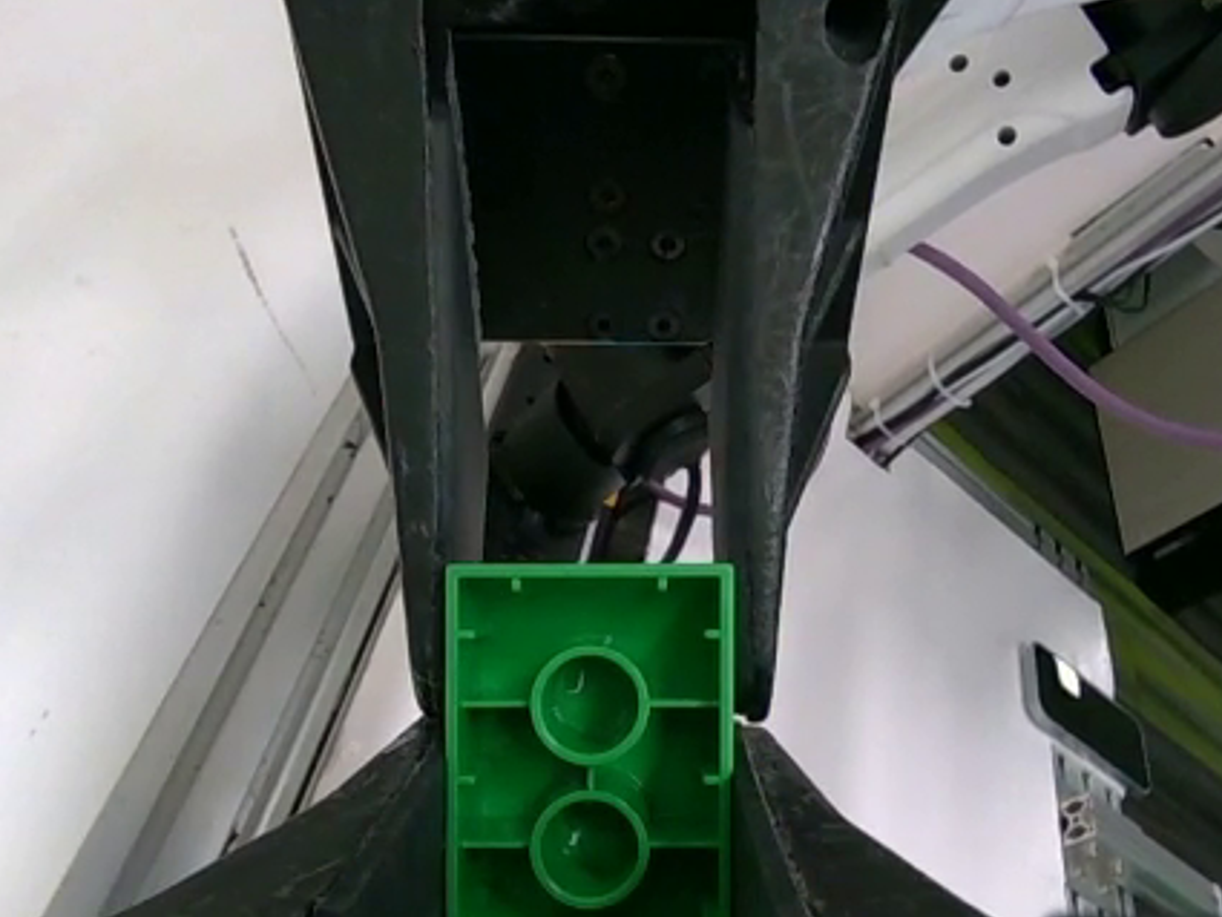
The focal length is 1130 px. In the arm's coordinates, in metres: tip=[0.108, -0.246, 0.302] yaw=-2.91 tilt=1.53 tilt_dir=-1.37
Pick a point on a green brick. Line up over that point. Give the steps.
Green brick: pixel (590, 671)
Where the gripper would land: (592, 742)
Gap right in the picture: about -0.012 m
Gap up in the picture: about -0.003 m
Picture right, in the arm's axes = (cos(yaw), sin(yaw)) = (cos(-2.91), sin(-2.91)) = (-0.973, -0.230)
Picture up, in the arm's axes = (-sin(yaw), cos(yaw)) = (0.230, -0.973)
Move = gap right * picture right + gap up * picture up = -0.012 * (-0.973, -0.230) + (-0.003) * (0.230, -0.973) = (0.011, 0.006) m
Goal = tip + move = (0.108, -0.246) + (0.011, 0.006) = (0.119, -0.240) m
Distance to move = sqrt(0.011^2 + 0.006^2) = 0.013 m
Lined up already (within 0.02 m)? 0.013 < 0.02, so yes
